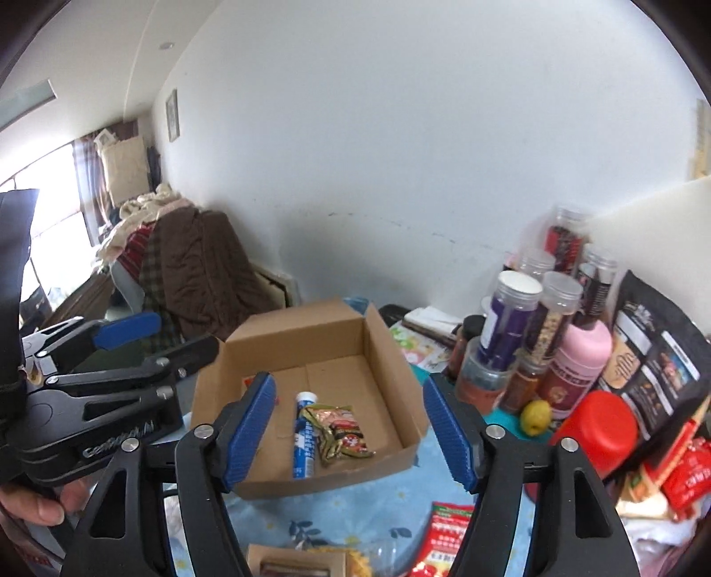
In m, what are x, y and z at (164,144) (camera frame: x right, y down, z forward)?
(-1.602, -1.377, 1.653)

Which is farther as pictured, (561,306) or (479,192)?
(479,192)

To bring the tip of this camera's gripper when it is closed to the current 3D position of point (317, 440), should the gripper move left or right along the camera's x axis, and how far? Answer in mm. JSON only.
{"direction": "left", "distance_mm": 46}

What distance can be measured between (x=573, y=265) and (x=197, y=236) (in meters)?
0.95

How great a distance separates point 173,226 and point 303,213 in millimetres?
426

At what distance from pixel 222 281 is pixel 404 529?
2.813 ft

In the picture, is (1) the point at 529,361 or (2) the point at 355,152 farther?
(2) the point at 355,152

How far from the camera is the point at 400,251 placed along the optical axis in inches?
23.98

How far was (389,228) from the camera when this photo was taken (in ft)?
1.97

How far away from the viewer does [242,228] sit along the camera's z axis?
1122mm

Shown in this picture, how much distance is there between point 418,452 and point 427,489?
2.34 inches

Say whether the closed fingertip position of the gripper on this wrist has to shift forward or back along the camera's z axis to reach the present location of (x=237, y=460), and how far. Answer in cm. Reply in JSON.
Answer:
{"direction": "back", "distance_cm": 6.0}

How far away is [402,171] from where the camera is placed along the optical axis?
50.9 cm

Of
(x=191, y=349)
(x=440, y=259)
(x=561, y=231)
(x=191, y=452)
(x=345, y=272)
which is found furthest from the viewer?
(x=345, y=272)

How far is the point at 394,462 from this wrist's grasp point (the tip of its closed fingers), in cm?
21.0

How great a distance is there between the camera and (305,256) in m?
0.88

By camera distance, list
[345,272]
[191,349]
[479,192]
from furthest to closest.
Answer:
[345,272]
[479,192]
[191,349]

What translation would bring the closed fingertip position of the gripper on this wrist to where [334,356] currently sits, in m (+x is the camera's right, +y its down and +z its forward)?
(-0.029, 0.057, 0.351)

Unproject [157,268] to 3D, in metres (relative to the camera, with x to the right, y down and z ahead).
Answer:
(-0.574, -0.103, 0.662)

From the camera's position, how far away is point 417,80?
0.38m

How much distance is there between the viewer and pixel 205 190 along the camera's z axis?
1.28 m

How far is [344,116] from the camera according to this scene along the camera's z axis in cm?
53.3

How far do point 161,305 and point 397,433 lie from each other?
72.4 centimetres

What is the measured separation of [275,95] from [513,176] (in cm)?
71.5

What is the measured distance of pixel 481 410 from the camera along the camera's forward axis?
0.35 metres

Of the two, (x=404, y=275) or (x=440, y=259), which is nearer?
(x=440, y=259)

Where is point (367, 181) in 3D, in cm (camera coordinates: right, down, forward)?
(3.8, -28.0, 58.2)
